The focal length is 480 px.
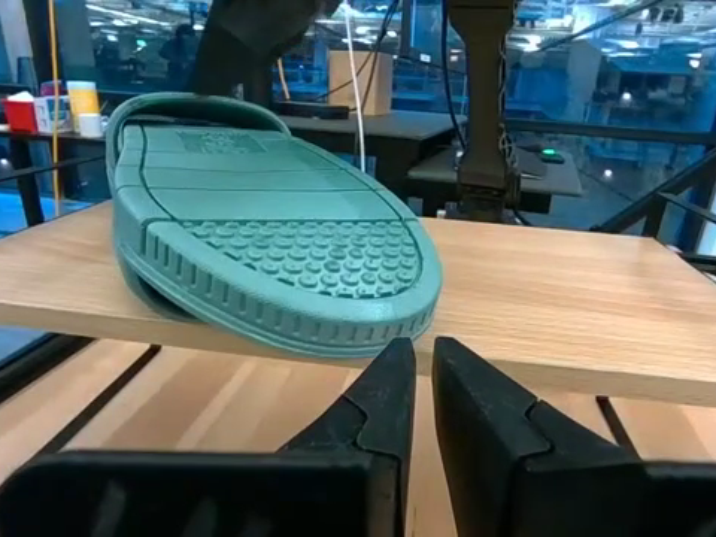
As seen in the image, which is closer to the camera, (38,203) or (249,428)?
(249,428)

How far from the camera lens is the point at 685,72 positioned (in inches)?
120.31

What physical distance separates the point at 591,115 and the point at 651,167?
0.566 meters

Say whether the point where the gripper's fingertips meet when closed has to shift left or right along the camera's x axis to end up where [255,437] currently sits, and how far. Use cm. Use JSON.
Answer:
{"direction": "left", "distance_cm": 9.0}

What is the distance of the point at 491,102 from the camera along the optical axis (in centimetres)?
58.6

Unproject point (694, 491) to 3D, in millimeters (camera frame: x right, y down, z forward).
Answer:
(24, 16, 33)

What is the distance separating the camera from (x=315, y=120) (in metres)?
1.211

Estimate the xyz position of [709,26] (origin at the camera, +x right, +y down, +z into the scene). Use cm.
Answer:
(224.1, -154.7, 296.5)

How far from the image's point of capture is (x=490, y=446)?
0.064m

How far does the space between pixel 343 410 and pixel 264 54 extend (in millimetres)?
247

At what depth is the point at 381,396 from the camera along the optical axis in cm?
7.3

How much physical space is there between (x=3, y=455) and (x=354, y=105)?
1.109 meters

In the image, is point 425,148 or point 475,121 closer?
point 475,121

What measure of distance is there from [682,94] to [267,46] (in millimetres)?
3733

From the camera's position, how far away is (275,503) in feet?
0.113

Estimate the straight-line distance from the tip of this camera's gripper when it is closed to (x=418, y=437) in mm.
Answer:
285

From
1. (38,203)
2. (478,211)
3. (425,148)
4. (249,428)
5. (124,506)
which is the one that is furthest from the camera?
(38,203)

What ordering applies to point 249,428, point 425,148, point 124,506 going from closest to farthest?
point 124,506 < point 249,428 < point 425,148

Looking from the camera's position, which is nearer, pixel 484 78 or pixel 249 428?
pixel 249 428

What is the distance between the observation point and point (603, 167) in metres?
3.278

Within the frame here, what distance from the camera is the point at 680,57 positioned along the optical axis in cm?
303.3

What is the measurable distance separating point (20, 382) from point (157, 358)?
0.108 m

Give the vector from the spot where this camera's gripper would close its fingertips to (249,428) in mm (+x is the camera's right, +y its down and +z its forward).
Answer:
(-97, 102, 260)

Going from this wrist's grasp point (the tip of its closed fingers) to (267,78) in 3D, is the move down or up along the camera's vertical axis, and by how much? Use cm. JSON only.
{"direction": "up", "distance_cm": 13.0}

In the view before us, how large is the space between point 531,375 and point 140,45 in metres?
3.816

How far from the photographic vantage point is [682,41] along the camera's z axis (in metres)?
3.005

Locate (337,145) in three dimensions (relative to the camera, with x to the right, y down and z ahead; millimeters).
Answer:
(-46, -285, 1127)
